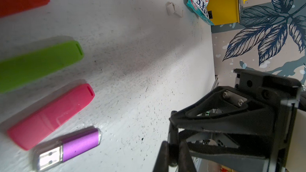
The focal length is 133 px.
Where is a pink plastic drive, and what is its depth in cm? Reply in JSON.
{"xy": [51, 115], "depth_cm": 10.4}
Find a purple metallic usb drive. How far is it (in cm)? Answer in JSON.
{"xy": [78, 143], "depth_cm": 12.0}
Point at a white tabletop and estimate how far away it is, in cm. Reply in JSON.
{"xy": [137, 47], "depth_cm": 19.9}
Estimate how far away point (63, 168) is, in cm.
11.7
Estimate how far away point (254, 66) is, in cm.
63.8
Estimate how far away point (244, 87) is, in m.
0.142
